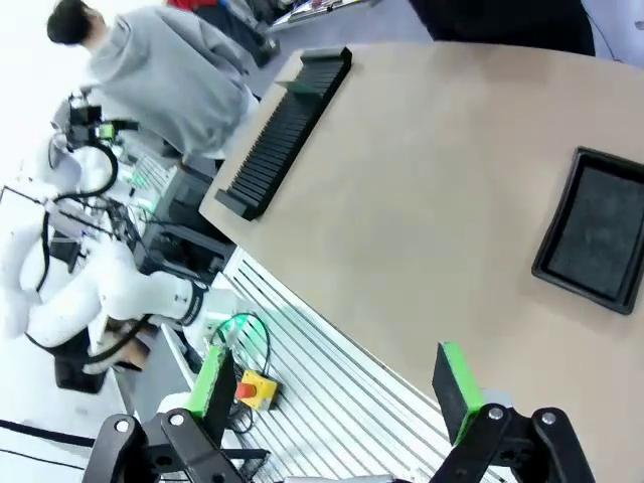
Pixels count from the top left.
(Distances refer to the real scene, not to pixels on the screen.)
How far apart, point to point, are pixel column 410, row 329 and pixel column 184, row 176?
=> Approximately 166.7 cm
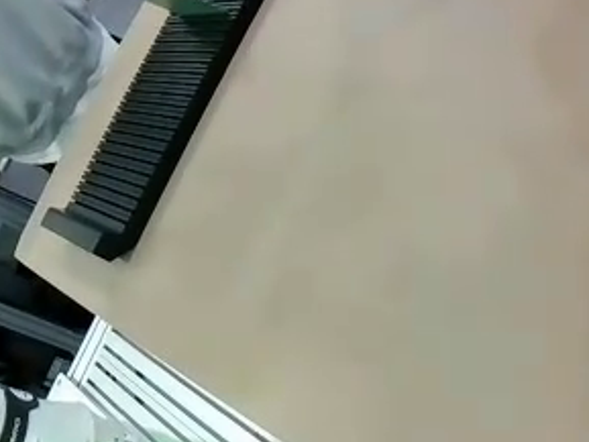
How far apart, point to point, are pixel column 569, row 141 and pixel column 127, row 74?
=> Approximately 71.9 cm
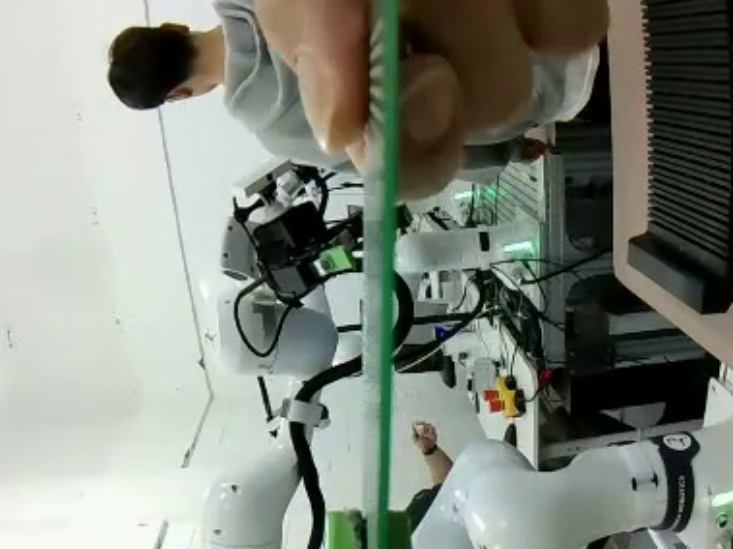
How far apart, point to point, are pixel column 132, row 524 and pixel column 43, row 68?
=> Approximately 308.4 cm
